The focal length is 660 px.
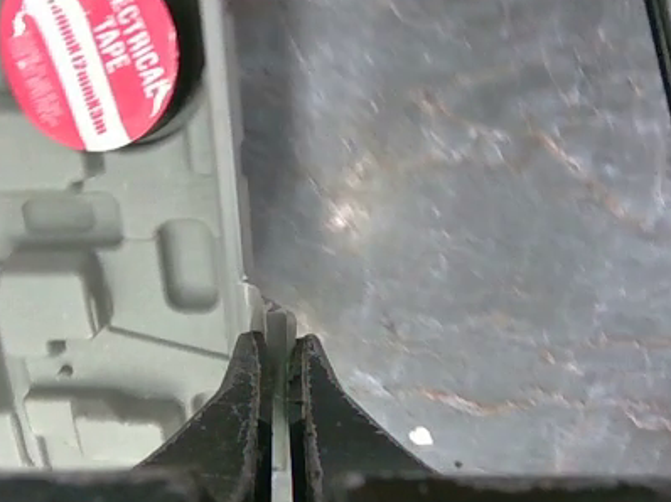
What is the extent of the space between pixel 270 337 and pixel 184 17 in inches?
2.63

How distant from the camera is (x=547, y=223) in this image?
0.206 meters

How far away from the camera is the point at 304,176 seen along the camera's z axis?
19.2 centimetres

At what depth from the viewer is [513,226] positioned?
0.205m

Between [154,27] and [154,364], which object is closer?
[154,27]

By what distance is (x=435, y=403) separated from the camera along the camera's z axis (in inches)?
8.68

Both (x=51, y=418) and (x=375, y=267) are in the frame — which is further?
(x=375, y=267)

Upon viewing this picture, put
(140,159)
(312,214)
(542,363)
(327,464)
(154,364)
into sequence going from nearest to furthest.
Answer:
(327,464) < (140,159) < (154,364) < (312,214) < (542,363)

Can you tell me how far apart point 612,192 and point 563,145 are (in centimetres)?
2.2

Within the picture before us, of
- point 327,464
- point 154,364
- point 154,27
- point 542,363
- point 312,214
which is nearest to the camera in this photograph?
point 327,464

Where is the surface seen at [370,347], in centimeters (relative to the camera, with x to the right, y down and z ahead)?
(1.1, 3.1, 21.1)

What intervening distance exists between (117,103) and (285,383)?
6.6cm

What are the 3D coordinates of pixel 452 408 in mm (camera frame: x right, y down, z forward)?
(39, 53, 222)

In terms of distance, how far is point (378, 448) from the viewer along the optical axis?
3.39 inches

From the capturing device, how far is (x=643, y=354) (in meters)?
0.224

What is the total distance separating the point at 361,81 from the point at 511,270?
75 millimetres

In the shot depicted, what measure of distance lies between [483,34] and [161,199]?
100 mm

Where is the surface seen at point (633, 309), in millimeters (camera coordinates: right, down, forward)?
(96, 19, 218)

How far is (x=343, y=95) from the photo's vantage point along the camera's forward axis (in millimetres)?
187

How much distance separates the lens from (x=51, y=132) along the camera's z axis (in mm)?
135

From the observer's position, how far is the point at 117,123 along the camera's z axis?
13.2cm

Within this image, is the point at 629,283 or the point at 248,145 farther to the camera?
the point at 629,283

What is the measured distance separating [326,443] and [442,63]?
13.1 centimetres
